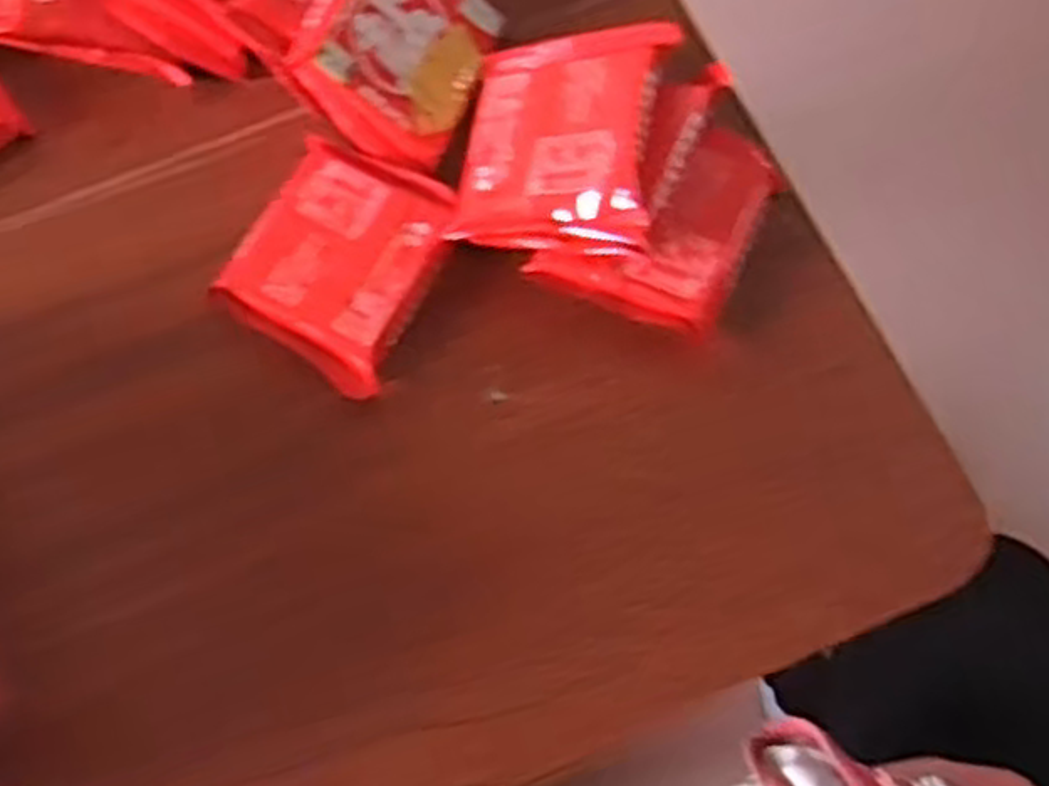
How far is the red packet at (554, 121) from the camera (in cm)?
46.1
